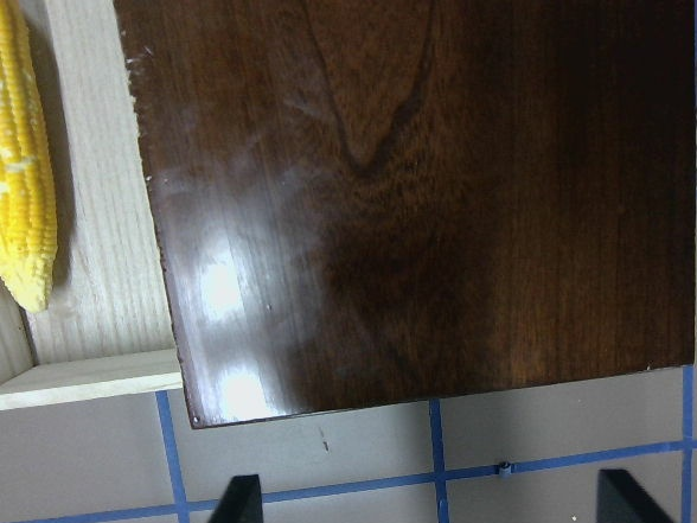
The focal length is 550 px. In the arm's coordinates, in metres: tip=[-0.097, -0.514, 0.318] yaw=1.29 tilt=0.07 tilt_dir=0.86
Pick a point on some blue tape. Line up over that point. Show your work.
Blue tape: at (170, 450)
Going straight down, the gripper lands at: (394, 370)
Offset right in the image ≈ -0.188 m
Offset up in the image ≈ -0.133 m
Image right, in the arm's axes = (cos(yaw), sin(yaw)) = (cos(1.29), sin(1.29)) = (0.277, 0.961)
Image up, in the arm's axes = (-sin(yaw), cos(yaw)) = (-0.961, 0.277)
Move = offset right × image right + offset up × image up = -0.188 × (0.277, 0.961) + (-0.133) × (-0.961, 0.277) = (0.076, -0.218) m
Target = tip + move = (-0.097, -0.514) + (0.076, -0.218) = (-0.021, -0.732) m
Distance to move = √(0.076² + (-0.218)²) = 0.231 m
Lined up already (within 0.02 m)? 0.231 ≥ 0.02, so no
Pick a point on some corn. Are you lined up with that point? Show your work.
Corn: at (27, 192)
Going straight down, the gripper lands at: (394, 370)
Offset right in the image ≈ -0.242 m
Offset up in the image ≈ 0.095 m
Image right, in the arm's axes = (cos(yaw), sin(yaw)) = (cos(1.29), sin(1.29)) = (0.277, 0.961)
Image up, in the arm's axes = (-sin(yaw), cos(yaw)) = (-0.961, 0.277)
Move = offset right × image right + offset up × image up = -0.242 × (0.277, 0.961) + 0.095 × (-0.961, 0.277) = (-0.158, -0.206) m
Target = tip + move = (-0.097, -0.514) + (-0.158, -0.206) = (-0.255, -0.720) m
Distance to move = √((-0.158)² + (-0.206)²) = 0.260 m
Lined up (within 0.02 m)? 0.260 ≥ 0.02, so no
